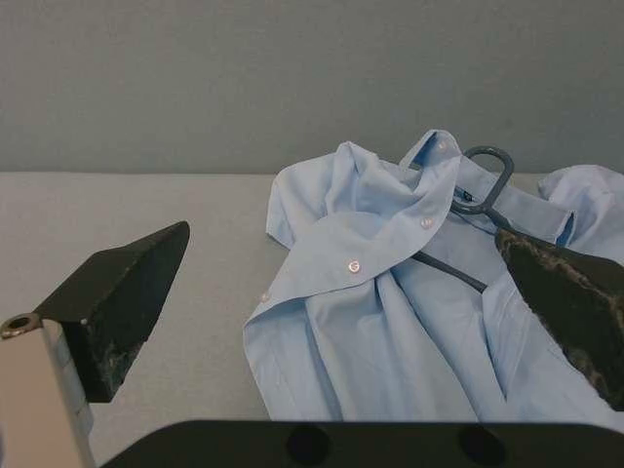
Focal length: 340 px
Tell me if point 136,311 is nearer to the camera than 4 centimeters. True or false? False
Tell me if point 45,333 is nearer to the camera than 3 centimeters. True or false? False
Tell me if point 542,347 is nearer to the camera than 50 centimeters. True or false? True
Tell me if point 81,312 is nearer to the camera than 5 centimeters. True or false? False
